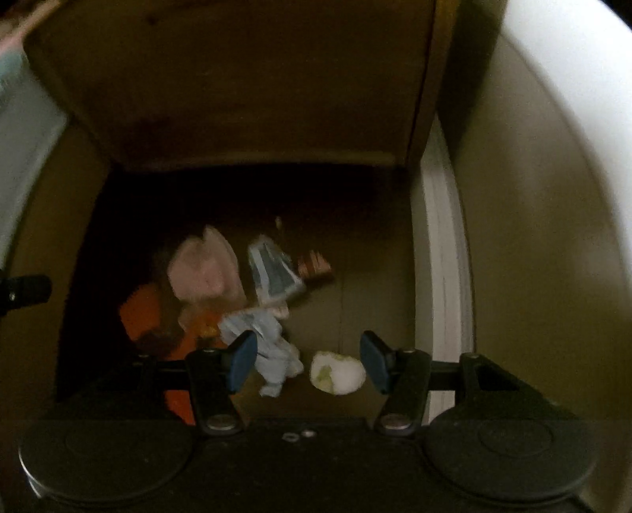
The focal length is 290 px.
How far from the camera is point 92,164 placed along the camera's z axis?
33.6cm

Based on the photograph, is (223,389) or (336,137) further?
(336,137)

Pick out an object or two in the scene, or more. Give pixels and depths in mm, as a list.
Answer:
- pink crumpled wrapper (205, 268): 409 mm
- blue-grey packet (272, 274): 429 mm
- white crumpled wad (338, 373): 379 mm
- wooden table (237, 79): 261 mm
- pale blue twisted wrapper (272, 354): 364 mm

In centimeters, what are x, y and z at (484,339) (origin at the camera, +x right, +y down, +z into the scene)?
(21.7, 8.5, 30.1)

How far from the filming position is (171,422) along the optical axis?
52 millimetres

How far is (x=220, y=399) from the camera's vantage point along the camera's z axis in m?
0.064

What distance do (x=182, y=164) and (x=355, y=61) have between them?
1.008 ft

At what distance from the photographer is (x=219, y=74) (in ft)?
0.829

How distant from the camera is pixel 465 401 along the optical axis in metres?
0.060

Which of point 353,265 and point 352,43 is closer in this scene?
point 352,43

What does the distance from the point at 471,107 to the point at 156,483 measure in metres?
0.428

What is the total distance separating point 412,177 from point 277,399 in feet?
1.360

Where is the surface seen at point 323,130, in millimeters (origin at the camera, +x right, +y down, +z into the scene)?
(18, -182, 335)

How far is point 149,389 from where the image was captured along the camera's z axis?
6.6 cm

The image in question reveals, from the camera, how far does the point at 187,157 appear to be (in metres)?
0.390

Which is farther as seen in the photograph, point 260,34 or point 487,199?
point 487,199

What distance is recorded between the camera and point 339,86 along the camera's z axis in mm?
268

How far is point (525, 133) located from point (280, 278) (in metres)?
0.370
